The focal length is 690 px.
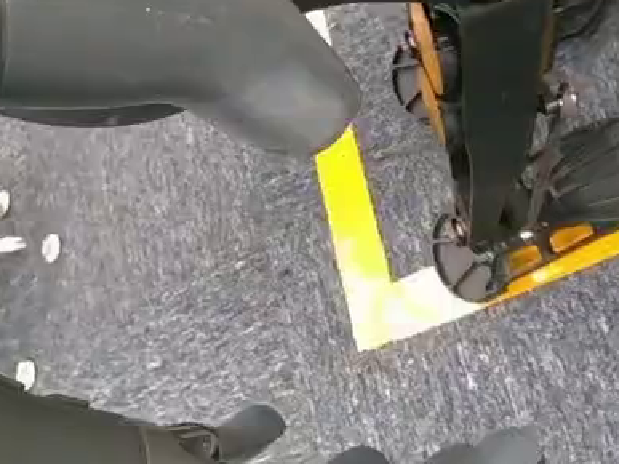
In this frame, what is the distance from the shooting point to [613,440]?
58.1 centimetres

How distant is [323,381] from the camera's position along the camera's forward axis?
79.3 cm

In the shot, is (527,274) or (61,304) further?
(61,304)

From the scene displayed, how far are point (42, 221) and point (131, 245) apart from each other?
0.263 meters

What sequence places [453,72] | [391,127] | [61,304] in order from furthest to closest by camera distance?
[61,304], [391,127], [453,72]

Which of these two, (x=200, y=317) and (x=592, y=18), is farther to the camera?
(x=200, y=317)

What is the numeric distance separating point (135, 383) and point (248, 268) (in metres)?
0.260

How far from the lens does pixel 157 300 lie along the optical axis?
1.008m

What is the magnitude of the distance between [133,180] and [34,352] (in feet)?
1.132

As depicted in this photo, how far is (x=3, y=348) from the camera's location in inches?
48.77

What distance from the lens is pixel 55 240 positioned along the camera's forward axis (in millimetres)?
1204

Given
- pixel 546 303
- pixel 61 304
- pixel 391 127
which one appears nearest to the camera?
pixel 546 303

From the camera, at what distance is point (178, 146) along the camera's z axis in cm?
105.4

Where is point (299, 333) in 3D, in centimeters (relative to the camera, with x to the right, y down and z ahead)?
(-1.0, 12.3, 83.1)

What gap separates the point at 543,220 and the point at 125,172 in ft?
2.336

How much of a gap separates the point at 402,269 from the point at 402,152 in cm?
13.6

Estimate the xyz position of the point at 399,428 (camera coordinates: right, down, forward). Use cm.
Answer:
(9.6, 20.8, 71.9)

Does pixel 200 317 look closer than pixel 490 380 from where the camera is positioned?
No

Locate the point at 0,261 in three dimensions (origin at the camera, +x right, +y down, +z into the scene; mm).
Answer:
(-562, 56, 1304)

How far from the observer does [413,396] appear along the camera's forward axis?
0.716 m

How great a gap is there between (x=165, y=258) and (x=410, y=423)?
465 mm

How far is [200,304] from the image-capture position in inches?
37.45

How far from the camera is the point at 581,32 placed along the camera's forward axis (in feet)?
2.226
